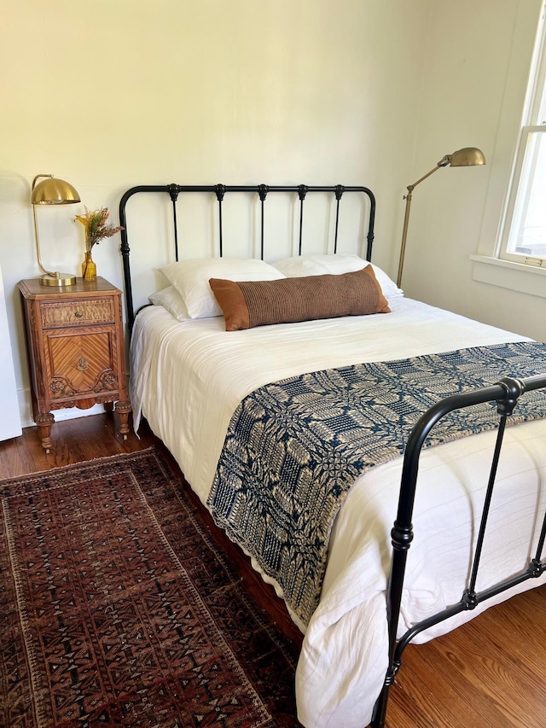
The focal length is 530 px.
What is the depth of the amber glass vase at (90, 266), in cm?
254.7
